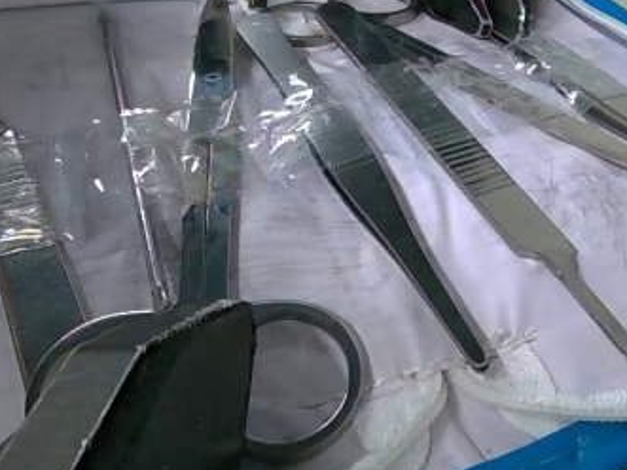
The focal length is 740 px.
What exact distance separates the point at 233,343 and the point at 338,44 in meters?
0.099

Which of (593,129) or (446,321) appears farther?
(593,129)

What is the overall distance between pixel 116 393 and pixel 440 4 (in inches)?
5.82

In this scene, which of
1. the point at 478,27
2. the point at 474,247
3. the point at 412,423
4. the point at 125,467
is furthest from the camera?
the point at 478,27

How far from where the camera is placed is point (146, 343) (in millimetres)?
78

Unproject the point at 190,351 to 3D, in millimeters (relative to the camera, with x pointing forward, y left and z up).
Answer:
(85, 14, -13)

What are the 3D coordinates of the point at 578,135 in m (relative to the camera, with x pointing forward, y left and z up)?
(0.142, -0.052, 0.020)

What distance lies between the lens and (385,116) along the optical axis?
154 millimetres

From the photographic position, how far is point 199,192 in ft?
0.448

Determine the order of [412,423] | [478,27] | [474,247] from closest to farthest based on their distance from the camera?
[412,423], [474,247], [478,27]

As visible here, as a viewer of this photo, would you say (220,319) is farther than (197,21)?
No

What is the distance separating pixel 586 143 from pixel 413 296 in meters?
0.052

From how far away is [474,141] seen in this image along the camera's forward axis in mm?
143

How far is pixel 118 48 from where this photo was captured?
180 millimetres

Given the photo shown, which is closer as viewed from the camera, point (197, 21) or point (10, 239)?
point (10, 239)

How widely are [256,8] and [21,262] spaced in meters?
0.098

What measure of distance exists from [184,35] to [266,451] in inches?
4.59

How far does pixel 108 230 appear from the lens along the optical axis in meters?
0.130

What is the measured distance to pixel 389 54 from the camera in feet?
0.568

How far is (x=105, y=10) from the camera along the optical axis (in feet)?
0.643

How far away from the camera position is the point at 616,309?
0.107 metres

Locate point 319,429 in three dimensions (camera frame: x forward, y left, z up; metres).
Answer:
(0.100, -0.001, -0.026)

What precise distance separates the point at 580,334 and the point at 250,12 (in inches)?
4.89
